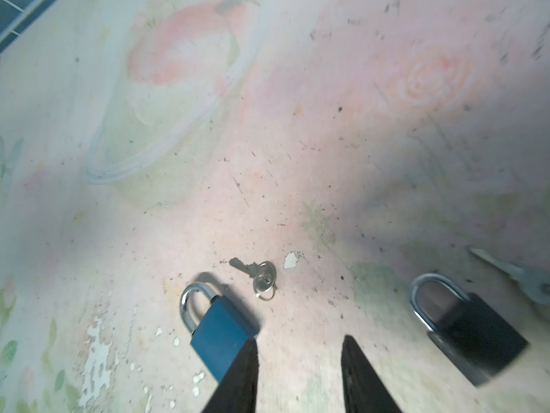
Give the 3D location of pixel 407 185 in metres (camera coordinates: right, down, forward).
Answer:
(0.082, -0.012, 0.137)

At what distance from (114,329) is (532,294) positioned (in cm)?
33.6

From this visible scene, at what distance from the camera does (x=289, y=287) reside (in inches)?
6.49

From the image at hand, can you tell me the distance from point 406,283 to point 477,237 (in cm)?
4.5

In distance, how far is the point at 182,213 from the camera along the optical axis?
224mm

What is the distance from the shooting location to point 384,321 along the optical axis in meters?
0.133

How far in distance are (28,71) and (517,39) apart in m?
0.623

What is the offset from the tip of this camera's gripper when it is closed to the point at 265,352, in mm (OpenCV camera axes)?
(-14, 46, 76)

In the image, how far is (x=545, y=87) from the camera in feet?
0.365

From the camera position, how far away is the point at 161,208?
0.783ft

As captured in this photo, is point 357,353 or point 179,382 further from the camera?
point 179,382

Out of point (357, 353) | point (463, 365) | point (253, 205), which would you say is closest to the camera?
point (357, 353)

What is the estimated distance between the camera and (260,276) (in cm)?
17.6

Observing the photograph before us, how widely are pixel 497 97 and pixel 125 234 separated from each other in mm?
324

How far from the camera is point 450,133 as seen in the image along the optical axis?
0.424 ft

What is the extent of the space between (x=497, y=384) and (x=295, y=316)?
0.376 ft

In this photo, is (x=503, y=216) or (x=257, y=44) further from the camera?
(x=257, y=44)

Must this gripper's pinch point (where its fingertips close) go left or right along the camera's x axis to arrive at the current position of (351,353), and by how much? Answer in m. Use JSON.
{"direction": "right", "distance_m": 0.018}

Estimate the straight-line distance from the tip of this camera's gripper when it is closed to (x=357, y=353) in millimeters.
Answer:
28

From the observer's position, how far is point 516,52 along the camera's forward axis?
11.9cm

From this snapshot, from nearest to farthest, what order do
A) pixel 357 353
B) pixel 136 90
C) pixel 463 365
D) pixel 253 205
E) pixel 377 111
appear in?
pixel 357 353 < pixel 463 365 < pixel 377 111 < pixel 253 205 < pixel 136 90

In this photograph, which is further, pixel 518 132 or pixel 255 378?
pixel 518 132

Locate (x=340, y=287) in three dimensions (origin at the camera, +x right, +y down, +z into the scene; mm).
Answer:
(44, 50, 148)

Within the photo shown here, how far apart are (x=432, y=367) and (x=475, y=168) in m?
0.107

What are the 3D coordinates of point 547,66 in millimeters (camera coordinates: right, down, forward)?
(143, -69, 112)

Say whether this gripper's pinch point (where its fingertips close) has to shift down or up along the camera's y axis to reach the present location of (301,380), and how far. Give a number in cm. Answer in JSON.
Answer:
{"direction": "down", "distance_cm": 5.6}

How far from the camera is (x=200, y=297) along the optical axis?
0.666 feet
